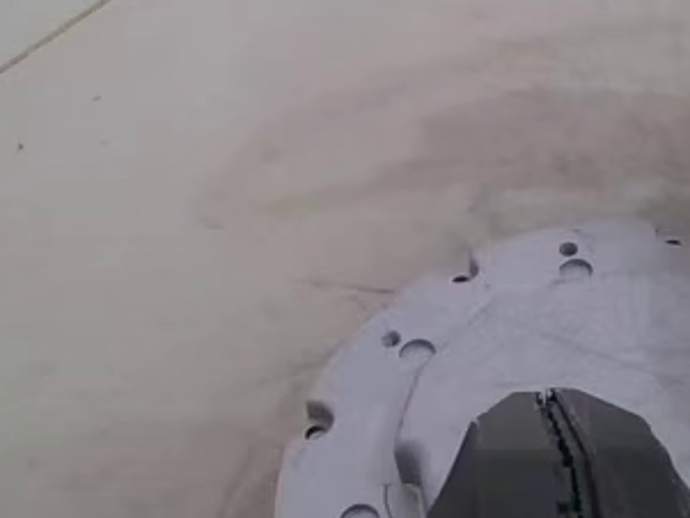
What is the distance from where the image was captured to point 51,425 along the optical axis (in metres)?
0.170

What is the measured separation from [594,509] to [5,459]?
5.09 inches

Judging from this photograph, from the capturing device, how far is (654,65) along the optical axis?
0.219 m

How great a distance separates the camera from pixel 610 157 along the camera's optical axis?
0.648ft

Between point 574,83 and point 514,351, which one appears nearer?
point 514,351

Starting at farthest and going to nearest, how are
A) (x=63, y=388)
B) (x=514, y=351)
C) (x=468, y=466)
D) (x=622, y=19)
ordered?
(x=622, y=19) → (x=63, y=388) → (x=514, y=351) → (x=468, y=466)

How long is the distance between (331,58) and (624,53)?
75 mm

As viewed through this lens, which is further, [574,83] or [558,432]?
[574,83]

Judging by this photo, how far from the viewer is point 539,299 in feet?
0.430

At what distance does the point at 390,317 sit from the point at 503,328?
1.8 cm

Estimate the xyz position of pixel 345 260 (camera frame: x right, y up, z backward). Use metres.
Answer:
(0.000, 0.000, -0.188)

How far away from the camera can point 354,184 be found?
8.04 inches

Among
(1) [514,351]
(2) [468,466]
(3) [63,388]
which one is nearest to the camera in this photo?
(2) [468,466]

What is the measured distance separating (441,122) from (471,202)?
3.0cm

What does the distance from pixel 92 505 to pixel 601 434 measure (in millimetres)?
107

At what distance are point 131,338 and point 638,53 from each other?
0.139 meters

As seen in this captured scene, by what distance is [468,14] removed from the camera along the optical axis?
9.83 inches

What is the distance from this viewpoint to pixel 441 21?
0.815ft

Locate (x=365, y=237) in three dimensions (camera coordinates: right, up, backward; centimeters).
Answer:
(0.5, 0.4, -19.2)

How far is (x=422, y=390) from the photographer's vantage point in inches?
4.73

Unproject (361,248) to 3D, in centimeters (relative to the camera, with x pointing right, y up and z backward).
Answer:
(0.4, 0.2, -18.9)

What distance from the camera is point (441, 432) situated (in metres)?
0.113

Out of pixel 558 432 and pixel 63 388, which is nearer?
pixel 558 432
